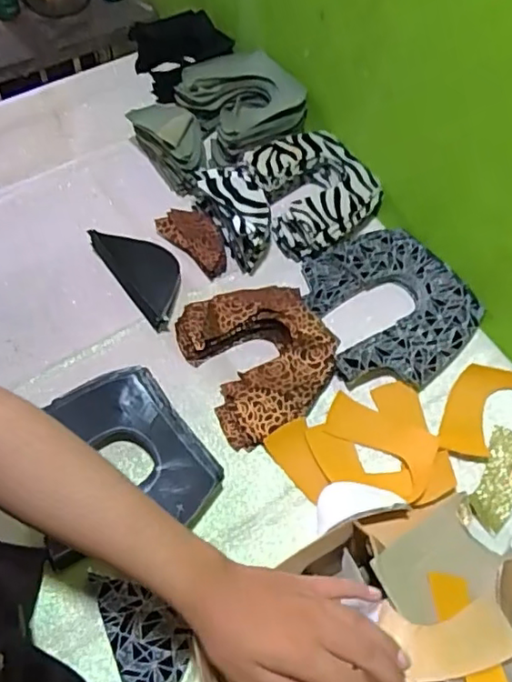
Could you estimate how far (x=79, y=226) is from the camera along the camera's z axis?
75.7 cm

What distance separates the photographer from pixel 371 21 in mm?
670

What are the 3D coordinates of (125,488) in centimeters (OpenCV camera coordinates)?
(-9.1, 10.3, 40.4)

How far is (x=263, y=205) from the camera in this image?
69.4 cm

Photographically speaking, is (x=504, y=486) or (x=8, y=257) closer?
(x=504, y=486)

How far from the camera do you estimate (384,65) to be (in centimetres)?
69.4

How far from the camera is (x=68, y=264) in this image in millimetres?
729

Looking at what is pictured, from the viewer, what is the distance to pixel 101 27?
1.00 meters

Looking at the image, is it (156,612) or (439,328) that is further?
(439,328)

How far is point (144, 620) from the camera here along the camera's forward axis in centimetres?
52.1

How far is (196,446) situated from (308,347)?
0.527ft

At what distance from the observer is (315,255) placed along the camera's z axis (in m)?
0.73

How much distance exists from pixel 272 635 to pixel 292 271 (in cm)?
45.7

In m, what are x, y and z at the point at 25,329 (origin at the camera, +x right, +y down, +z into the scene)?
(-0.271, -0.013, 0.685)

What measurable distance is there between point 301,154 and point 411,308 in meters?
0.25

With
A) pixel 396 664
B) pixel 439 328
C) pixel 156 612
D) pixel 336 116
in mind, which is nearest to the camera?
pixel 396 664

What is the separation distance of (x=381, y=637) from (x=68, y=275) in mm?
533

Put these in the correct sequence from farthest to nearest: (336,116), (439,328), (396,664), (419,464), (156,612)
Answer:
(336,116) > (439,328) > (419,464) > (156,612) > (396,664)

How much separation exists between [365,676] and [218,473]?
252mm

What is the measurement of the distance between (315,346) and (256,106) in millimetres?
401

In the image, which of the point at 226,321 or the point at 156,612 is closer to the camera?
the point at 156,612

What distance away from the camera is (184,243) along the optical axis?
0.74 m

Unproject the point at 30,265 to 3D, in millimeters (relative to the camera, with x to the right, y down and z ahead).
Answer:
(-279, -92, 726)
